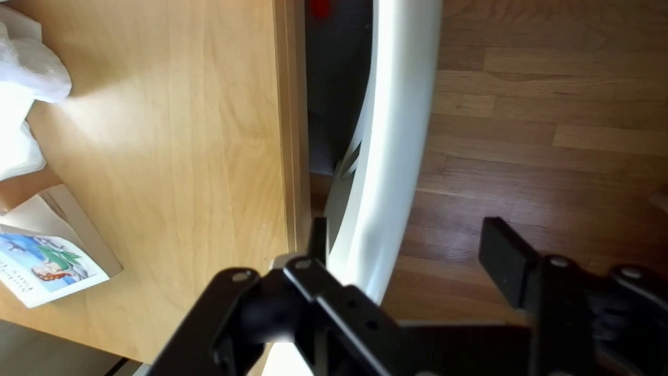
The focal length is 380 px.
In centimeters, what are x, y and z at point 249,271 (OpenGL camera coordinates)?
(-2.6, -2.5, -11.6)

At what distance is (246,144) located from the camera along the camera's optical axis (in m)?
0.358

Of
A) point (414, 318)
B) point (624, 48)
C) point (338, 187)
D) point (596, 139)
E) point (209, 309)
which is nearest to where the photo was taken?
point (209, 309)

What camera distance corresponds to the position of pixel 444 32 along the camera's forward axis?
93.0cm

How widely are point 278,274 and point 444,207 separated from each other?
3.413 feet

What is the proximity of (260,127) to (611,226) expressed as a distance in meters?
1.012

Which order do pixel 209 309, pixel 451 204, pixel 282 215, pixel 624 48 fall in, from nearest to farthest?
pixel 209 309 → pixel 282 215 → pixel 624 48 → pixel 451 204

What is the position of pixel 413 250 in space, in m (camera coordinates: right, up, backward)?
(0.241, -0.189, -1.207)

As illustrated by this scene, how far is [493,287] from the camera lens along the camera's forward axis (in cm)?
115.6

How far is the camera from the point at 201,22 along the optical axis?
321mm

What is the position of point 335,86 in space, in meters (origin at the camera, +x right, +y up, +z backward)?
(-0.001, 0.156, -0.575)

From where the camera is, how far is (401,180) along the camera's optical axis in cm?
15.2

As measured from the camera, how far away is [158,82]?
359 mm

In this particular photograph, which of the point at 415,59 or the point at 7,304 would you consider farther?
the point at 7,304

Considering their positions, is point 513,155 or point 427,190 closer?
point 513,155

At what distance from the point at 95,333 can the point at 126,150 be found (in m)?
0.332

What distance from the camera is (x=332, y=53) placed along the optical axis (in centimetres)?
55.8

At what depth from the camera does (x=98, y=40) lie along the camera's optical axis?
360 mm

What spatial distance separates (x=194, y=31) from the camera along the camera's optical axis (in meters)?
0.326

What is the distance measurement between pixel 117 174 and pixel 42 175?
0.352 ft

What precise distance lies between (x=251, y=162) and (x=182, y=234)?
137 millimetres

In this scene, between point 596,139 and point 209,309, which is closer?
point 209,309

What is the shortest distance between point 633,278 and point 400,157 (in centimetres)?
8.1
